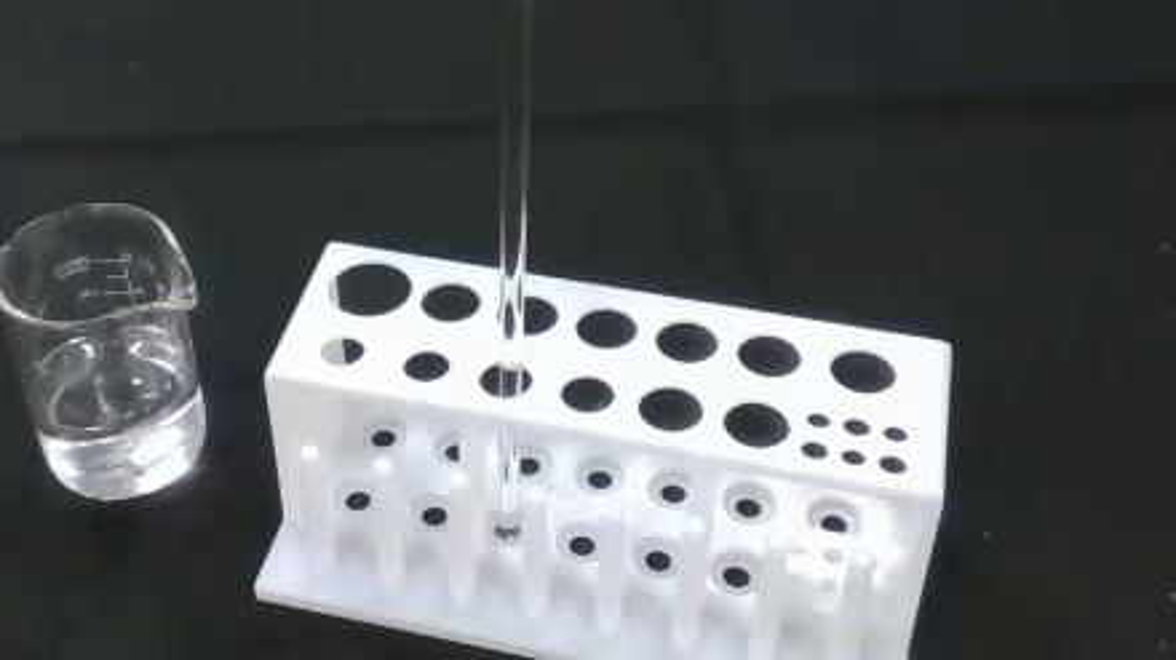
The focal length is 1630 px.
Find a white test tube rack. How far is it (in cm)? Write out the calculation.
Pixel: (624, 471)
Edges: (271, 431), (933, 542)
Span in pixels = sqrt((933 - 271)**2 + (542 - 431)**2) = 671 px
True span ~ 22.7 cm
Depth = focal length * true span / span in pixels = 1630 * 22.7 / 671 = 55.1 cm
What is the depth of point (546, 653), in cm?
57.2
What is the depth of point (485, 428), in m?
0.552
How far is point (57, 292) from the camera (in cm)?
62.9
